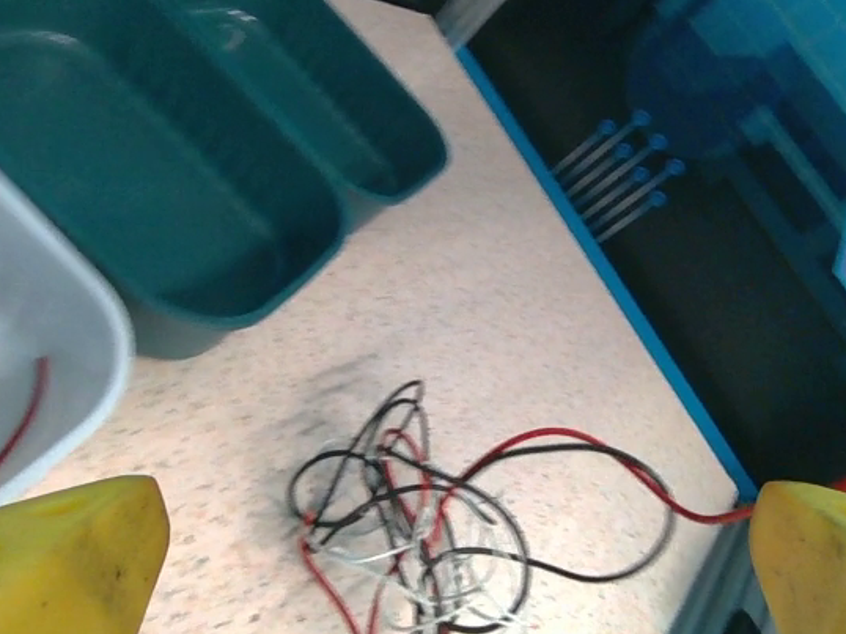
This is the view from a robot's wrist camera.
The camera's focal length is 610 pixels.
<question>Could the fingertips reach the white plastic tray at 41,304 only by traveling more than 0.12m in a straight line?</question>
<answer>Yep.</answer>
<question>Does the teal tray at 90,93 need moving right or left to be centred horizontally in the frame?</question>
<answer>Right.</answer>
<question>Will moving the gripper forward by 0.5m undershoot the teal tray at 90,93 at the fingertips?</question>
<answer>Nope.</answer>
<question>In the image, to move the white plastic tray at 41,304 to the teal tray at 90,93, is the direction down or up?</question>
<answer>Up.</answer>
